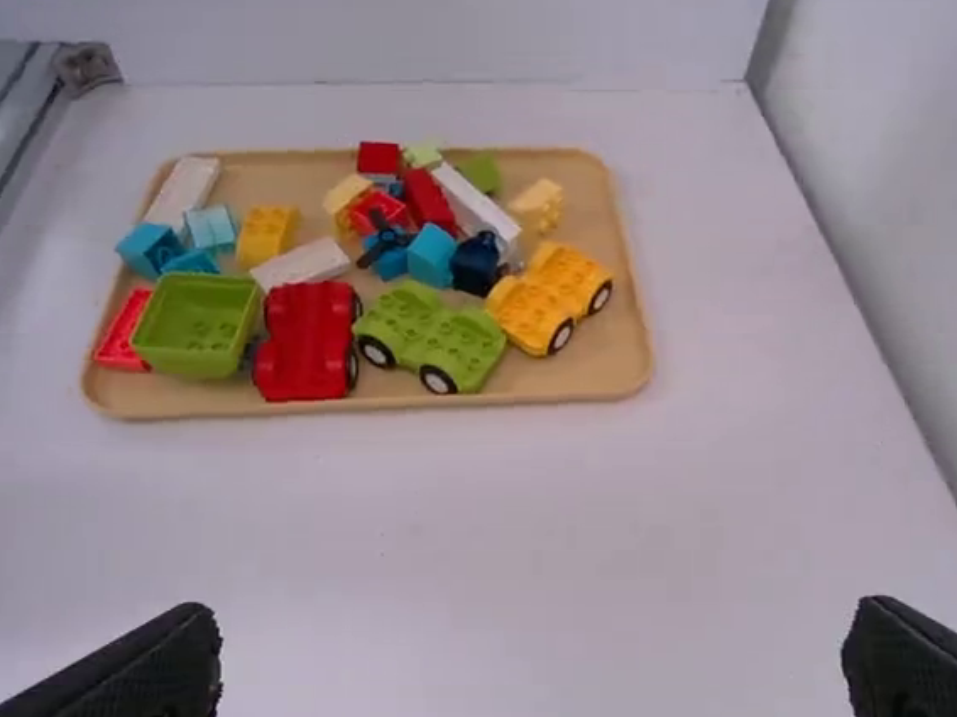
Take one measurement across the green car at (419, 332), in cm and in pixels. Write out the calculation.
True size ≈ 9.4 cm
Endpoints: (369, 309), (493, 367)
Size in the image = √((493 - 369)² + (367 - 309)²) = 137 px
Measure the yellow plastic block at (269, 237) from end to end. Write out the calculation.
True size ≈ 3.9 cm
Endpoints: (239, 237), (293, 237)
Size in the image = 293 - 239 = 54 px
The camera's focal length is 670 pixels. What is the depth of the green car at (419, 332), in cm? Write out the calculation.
Distance from the camera = focal length × true size / size in the image = 670 × 9.4 / 137 = 46.0 cm
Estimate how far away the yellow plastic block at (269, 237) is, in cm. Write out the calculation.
Distance from the camera = focal length × true size / size in the image = 670 × 3.9 / 54 = 48.4 cm
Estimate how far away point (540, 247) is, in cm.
49.3
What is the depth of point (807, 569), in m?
0.393
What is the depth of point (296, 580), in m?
0.371
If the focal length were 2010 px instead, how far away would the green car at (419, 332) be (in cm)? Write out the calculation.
Distance from the camera = focal length × true size / size in the image = 2010 × 9.4 / 137 = 137.9 cm
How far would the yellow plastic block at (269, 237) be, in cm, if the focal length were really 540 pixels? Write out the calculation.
Distance from the camera = focal length × true size / size in the image = 540 × 3.9 / 54 = 39.0 cm
